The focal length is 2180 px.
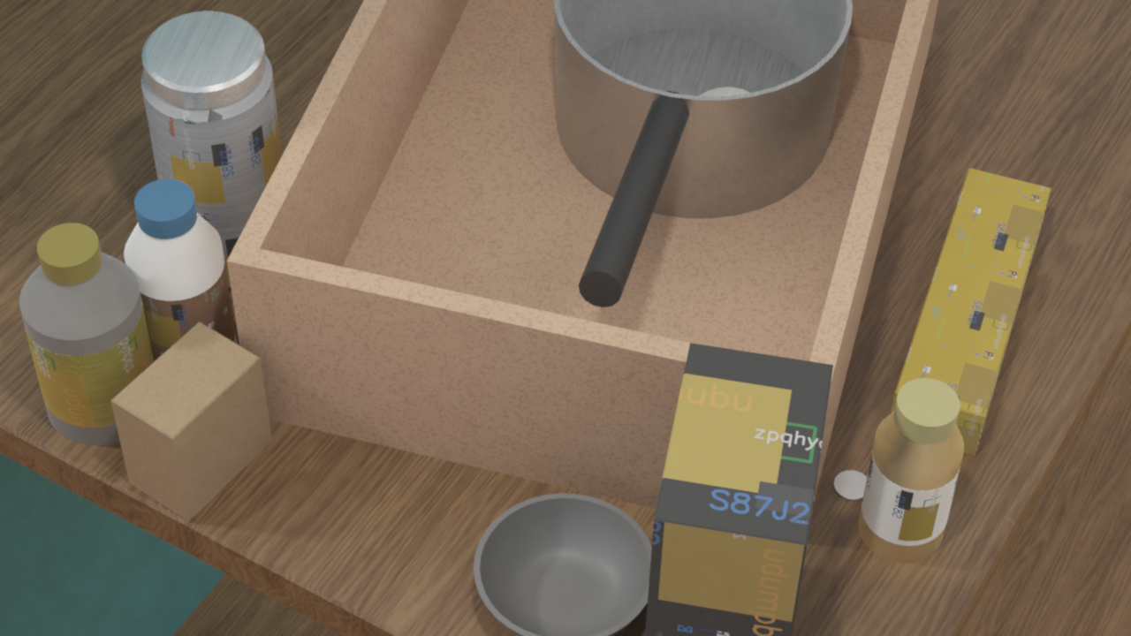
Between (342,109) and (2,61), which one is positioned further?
(2,61)

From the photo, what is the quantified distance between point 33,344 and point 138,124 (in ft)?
0.796

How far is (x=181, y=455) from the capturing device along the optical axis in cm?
107.4

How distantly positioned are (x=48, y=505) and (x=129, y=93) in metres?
0.514

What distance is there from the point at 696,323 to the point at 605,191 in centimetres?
11.2

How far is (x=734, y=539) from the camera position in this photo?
91.7cm

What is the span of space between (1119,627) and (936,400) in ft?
3.558

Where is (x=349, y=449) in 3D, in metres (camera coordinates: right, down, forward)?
(-0.114, 0.069, 1.145)

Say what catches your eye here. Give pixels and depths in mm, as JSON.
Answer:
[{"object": "coin", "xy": [850, 485], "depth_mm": 1131}, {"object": "box", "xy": [976, 293], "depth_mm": 1178}]

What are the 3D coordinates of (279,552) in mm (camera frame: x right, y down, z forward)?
(-144, 118, 1100)

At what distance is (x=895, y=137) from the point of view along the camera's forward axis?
1.147m

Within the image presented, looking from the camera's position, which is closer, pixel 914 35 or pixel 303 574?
pixel 303 574

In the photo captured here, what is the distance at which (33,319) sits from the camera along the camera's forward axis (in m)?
1.085

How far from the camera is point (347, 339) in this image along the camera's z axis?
1.089 metres

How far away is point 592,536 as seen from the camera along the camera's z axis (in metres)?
1.094

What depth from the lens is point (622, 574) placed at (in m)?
1.083

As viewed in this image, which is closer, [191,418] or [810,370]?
[810,370]

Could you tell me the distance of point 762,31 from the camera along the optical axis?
1344mm
